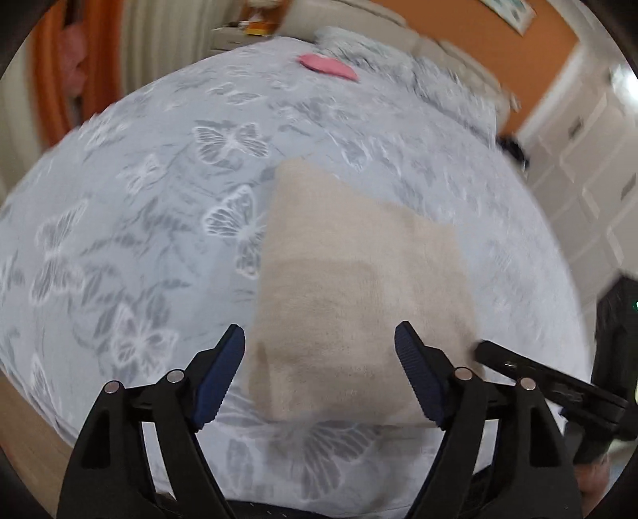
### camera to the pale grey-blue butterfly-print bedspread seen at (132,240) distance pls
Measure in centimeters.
18.0 cm

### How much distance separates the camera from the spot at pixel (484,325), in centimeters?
27.6 cm

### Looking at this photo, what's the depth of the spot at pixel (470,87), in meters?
1.047 m

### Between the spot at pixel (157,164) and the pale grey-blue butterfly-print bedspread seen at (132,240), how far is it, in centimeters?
11.0 cm

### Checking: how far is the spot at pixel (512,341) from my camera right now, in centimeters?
28.3 cm

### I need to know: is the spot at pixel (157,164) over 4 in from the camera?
yes

